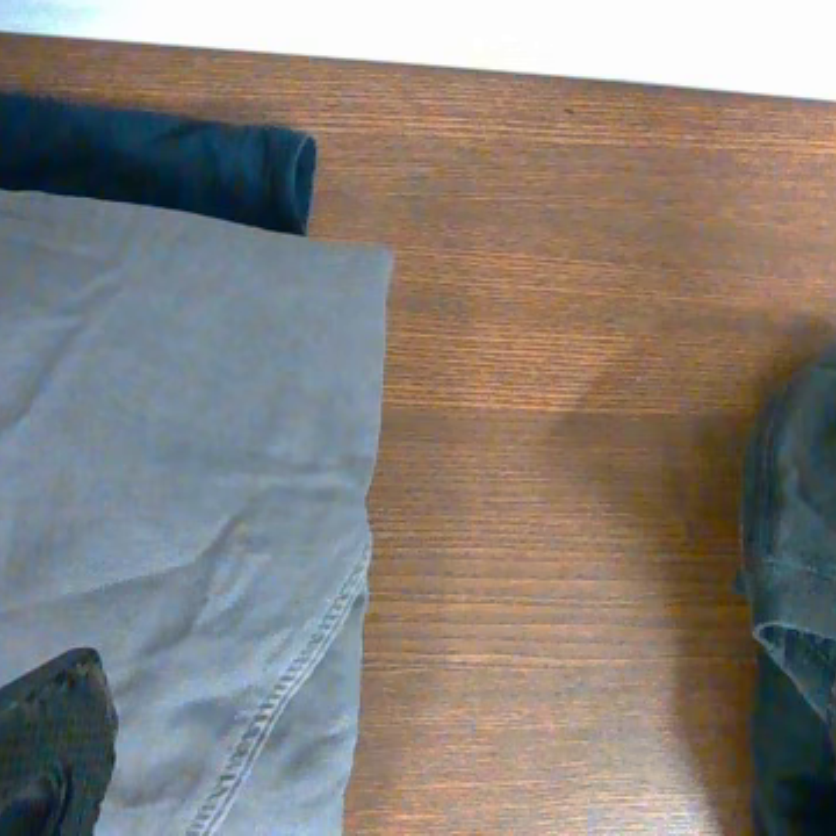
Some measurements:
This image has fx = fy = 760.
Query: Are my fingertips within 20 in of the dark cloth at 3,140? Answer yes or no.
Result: Yes
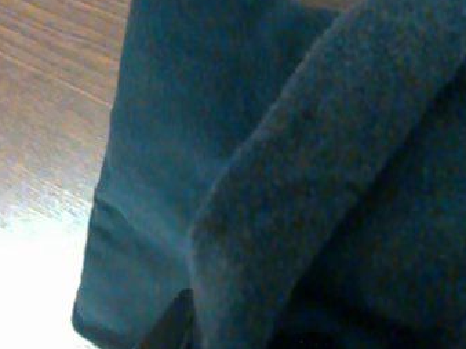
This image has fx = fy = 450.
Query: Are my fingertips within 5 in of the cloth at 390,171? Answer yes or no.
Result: Yes
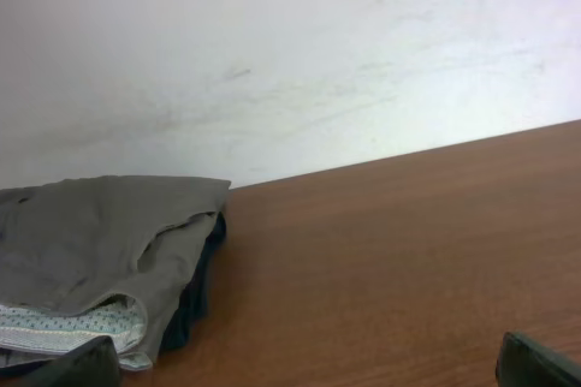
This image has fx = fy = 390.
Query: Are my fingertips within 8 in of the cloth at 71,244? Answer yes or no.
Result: No
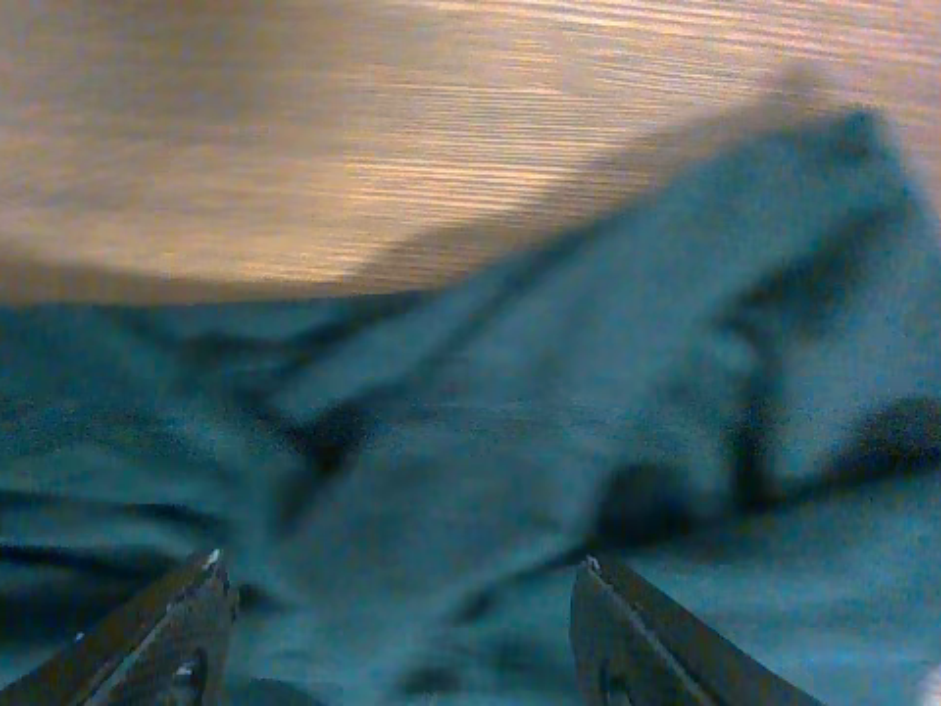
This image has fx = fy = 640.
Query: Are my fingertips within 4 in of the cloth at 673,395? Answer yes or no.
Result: No
